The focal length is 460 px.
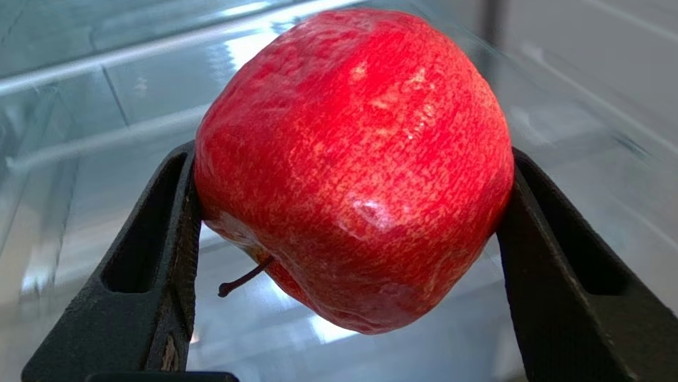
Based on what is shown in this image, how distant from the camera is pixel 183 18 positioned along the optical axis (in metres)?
0.410

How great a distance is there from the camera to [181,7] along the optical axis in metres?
0.404

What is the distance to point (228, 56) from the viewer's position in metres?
0.452

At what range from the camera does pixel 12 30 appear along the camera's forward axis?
363mm
